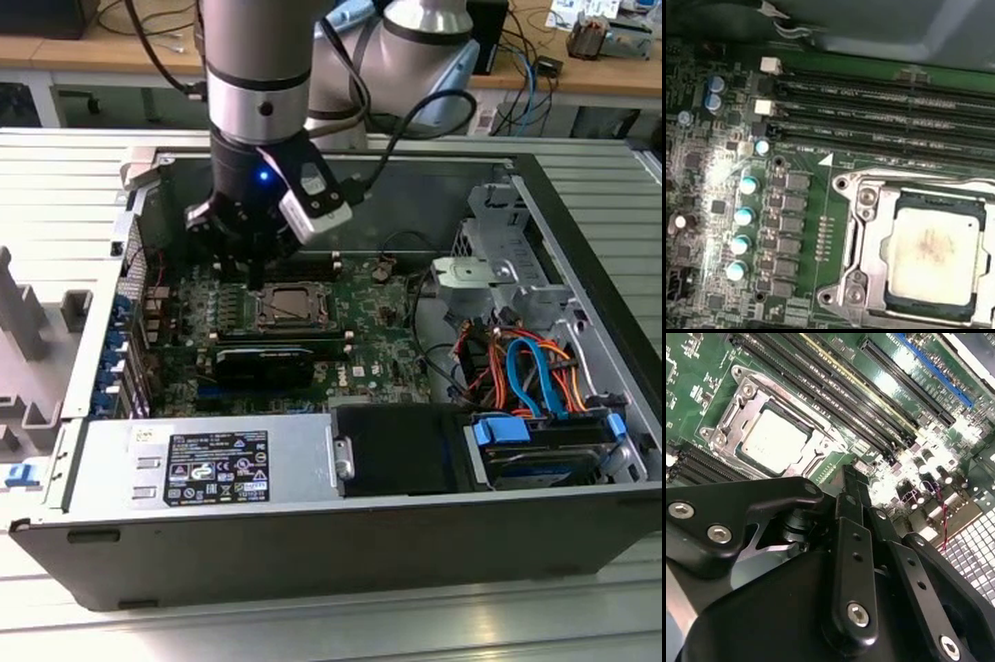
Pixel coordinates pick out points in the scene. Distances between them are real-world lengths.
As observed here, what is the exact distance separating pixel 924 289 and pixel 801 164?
8.2 cm

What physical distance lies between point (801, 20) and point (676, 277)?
13.2cm

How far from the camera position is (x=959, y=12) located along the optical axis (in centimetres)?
17.6

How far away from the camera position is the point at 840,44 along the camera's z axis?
23.4 cm

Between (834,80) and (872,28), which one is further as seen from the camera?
(834,80)

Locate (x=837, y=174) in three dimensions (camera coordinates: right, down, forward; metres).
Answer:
(0.003, 0.005, 0.235)

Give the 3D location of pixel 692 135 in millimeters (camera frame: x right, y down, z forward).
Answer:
(-69, -15, 237)

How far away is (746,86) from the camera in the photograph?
0.780 ft

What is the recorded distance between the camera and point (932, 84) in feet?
0.78

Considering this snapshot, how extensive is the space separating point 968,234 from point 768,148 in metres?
0.10

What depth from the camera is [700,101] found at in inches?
9.35

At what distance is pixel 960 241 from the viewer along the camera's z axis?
0.738 feet

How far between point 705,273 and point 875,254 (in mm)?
83

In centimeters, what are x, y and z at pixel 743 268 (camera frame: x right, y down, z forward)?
(-4.1, 4.9, 22.6)

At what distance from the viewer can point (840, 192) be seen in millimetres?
233

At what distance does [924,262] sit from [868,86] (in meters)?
0.09

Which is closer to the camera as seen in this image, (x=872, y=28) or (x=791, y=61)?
(x=872, y=28)

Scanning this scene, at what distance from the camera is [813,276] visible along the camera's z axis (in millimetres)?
233

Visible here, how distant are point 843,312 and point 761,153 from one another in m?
0.09

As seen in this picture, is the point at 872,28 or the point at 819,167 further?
the point at 819,167

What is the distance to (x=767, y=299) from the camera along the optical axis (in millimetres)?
232
